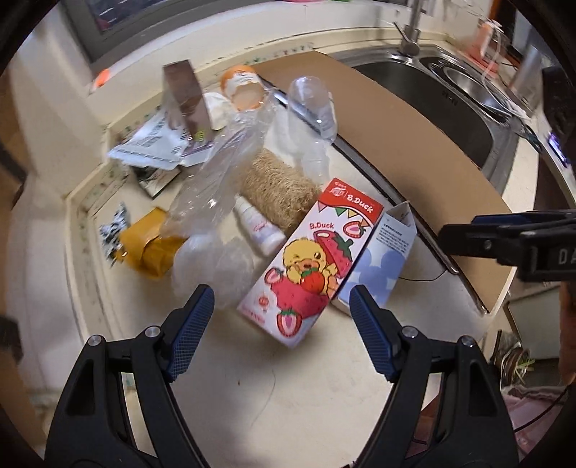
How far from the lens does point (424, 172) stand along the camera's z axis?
0.711 feet

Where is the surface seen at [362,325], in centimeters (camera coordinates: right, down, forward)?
(3.6, 4.4, 9.4)

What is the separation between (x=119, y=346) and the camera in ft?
0.204

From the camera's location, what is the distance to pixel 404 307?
0.172 m

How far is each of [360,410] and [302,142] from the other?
10.60 inches

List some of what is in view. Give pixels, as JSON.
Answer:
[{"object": "duck box", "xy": [306, 266]}]

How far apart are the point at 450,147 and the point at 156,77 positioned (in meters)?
0.479

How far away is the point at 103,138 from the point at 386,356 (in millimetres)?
445

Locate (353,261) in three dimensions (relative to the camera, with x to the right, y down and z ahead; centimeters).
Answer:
(5.2, 2.3, 16.4)

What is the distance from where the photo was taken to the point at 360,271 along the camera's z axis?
6.31 inches

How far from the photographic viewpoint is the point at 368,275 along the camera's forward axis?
0.159 m

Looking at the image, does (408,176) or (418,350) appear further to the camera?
(408,176)

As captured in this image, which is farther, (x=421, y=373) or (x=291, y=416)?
(x=291, y=416)

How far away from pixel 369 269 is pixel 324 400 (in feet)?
0.372

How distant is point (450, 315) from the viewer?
161 mm

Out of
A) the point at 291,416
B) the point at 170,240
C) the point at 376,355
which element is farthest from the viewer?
the point at 170,240

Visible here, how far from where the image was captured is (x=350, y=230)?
17.3 cm

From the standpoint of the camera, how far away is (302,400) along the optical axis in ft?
0.459
